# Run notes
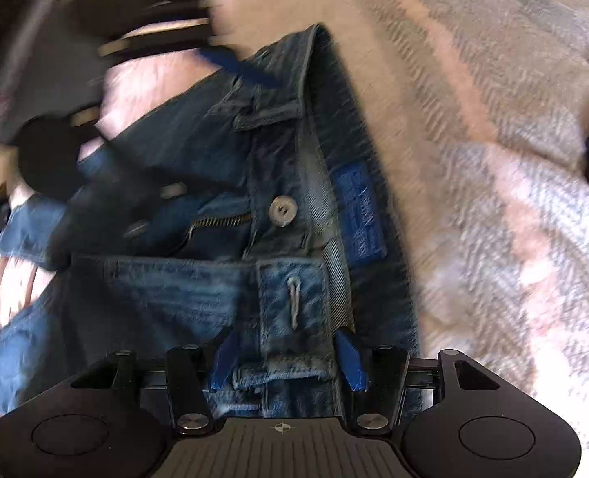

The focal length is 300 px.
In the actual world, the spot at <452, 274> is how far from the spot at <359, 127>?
Straight line: 12 cm.

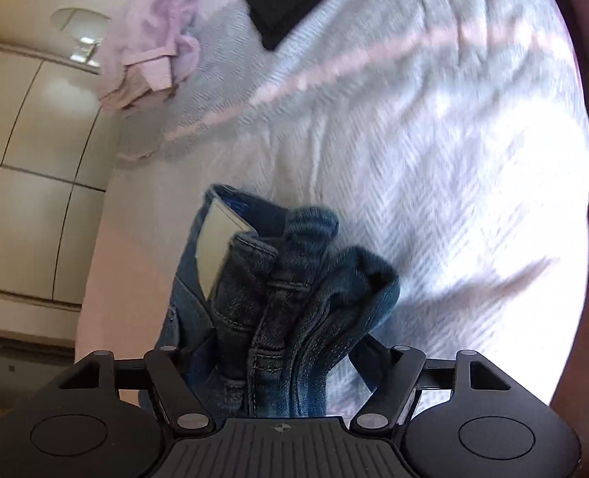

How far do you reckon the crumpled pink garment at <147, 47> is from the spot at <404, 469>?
It's about 73 cm.

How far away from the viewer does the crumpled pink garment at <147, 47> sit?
The camera is 51 cm from the crumpled pink garment at <147, 47>.

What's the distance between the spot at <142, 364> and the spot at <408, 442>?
About 8 cm apart.

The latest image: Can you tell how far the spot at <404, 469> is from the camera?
Depth: 4 cm.

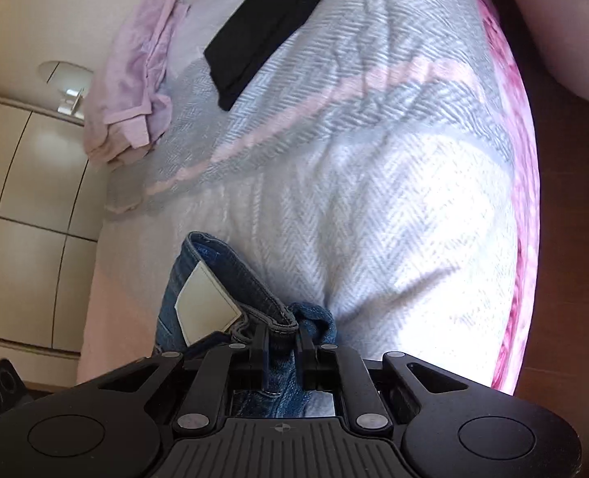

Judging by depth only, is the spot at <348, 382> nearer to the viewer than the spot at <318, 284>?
Yes.

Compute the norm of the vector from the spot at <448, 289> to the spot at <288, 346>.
Straight line: 10 cm.

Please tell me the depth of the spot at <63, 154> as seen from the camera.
Maybe 170 cm.

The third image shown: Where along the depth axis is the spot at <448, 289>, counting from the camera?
Its depth is about 16 cm.

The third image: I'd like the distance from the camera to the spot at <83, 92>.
Roughly 142 cm from the viewpoint.

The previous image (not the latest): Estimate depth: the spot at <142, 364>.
Its depth is about 8 cm.

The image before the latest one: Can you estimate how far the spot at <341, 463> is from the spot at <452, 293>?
I get 12 cm.

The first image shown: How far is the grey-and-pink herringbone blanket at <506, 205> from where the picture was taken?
Looks like 16 cm.

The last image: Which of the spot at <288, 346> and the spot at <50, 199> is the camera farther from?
I'd go with the spot at <50, 199>.

